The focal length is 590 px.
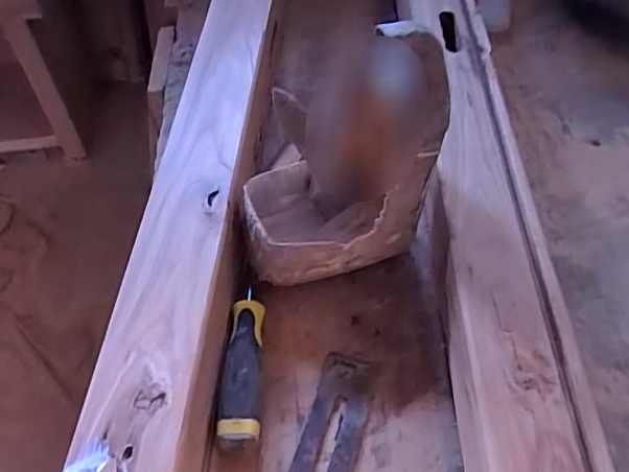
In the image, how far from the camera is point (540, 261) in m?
0.45

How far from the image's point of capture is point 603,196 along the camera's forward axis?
0.60 m

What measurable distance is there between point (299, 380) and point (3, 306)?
120.6 cm

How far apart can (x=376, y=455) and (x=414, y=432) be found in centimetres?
3.5

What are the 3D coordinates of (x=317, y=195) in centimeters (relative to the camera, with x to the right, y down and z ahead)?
(0.3, -3.9, 56.4)

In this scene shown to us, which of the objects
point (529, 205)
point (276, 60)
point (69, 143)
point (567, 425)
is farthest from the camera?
point (69, 143)

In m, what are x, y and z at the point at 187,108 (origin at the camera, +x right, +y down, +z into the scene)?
(-0.132, -0.133, 0.612)

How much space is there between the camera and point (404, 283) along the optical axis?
0.55 meters

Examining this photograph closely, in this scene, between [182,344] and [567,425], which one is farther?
[182,344]

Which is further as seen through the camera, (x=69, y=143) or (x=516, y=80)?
(x=69, y=143)

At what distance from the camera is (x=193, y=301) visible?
459mm

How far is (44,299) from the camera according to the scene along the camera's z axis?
59.88 inches

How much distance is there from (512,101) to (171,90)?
43.2 cm

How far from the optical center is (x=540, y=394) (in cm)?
38.5

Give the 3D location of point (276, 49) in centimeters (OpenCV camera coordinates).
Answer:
(-4.7, -23.2, 73.2)

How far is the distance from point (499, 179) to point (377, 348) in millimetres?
179

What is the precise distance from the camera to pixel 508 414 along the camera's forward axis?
38.1 centimetres

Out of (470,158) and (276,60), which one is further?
(276,60)

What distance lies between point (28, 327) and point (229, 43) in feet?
3.35

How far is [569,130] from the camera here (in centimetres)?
66.6

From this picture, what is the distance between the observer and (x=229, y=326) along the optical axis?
51.1 cm

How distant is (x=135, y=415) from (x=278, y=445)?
11.8 cm

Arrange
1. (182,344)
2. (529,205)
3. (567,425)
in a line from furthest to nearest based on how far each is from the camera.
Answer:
(529,205) → (182,344) → (567,425)
